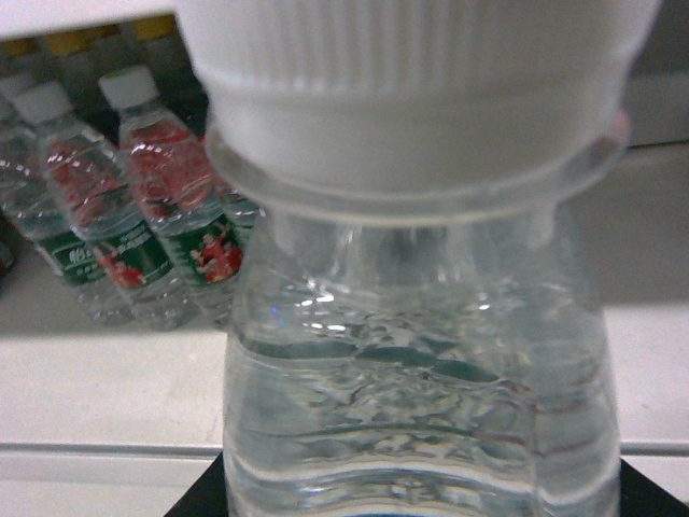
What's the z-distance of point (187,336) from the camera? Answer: Approximately 0.40m
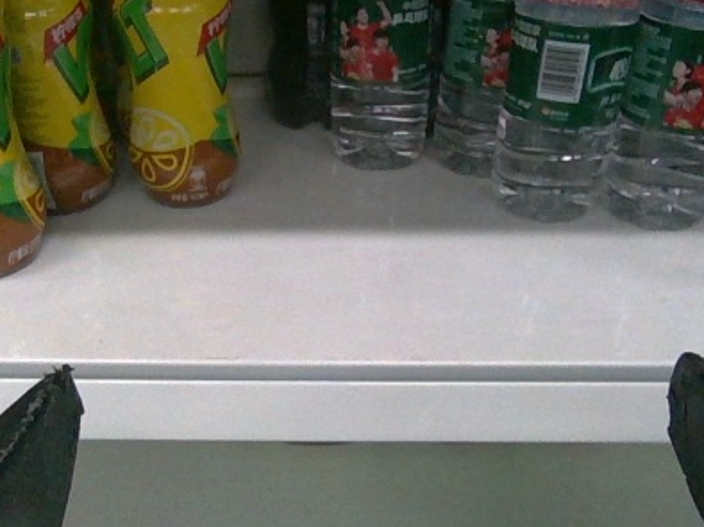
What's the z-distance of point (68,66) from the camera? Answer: Approximately 0.37m
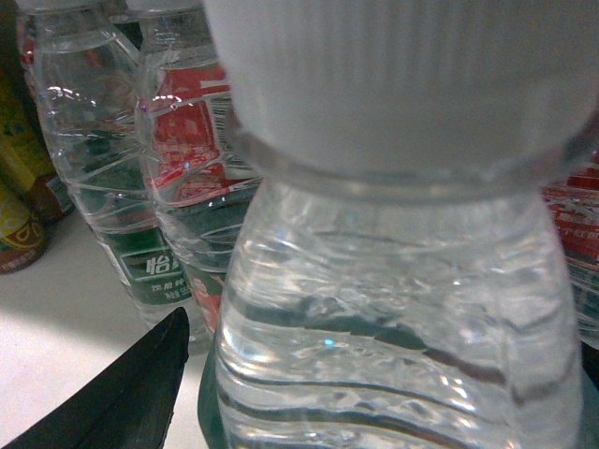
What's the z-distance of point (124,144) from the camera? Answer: Approximately 0.16m
